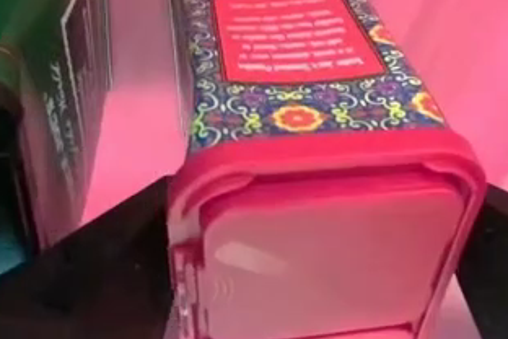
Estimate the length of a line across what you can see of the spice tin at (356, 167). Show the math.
Real size ≈ 4.4 cm
Edge pixels: (180, 171), (478, 165)
Size in pixels = √((478 − 180)² + (171 − 165)²) = 298 px
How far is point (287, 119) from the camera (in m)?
0.080
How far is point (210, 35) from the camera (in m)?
0.100
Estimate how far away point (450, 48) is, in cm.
16.0
